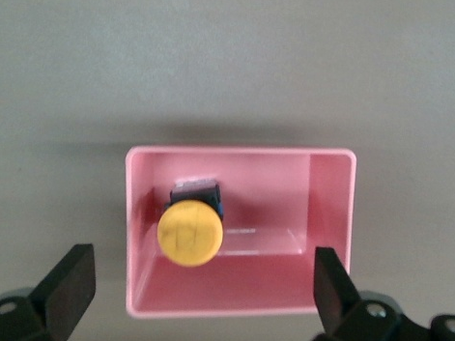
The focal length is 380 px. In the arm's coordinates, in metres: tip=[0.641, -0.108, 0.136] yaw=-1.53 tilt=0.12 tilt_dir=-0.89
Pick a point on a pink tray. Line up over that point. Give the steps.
Pink tray: at (330, 216)
Going straight down, the gripper lands at: (204, 218)
Offset right in the image ~ 0.091 m
Offset up in the image ~ -0.015 m
Image right, in the arm's axes = (cos(yaw), sin(yaw)) = (cos(-1.53), sin(-1.53)) = (0.041, -0.999)
Image up, in the arm's axes = (-sin(yaw), cos(yaw)) = (0.999, 0.041)
Move = offset right * image right + offset up * image up = 0.091 * (0.041, -0.999) + (-0.015) * (0.999, 0.041) = (-0.011, -0.092) m
New position = tip + move = (0.641, -0.108) + (-0.011, -0.092) = (0.630, -0.200) m
Distance to move = sqrt((-0.011)**2 + (-0.092)**2) = 0.093 m
Lined up before the move (within 0.02 m)? 0.093 >= 0.02, so no
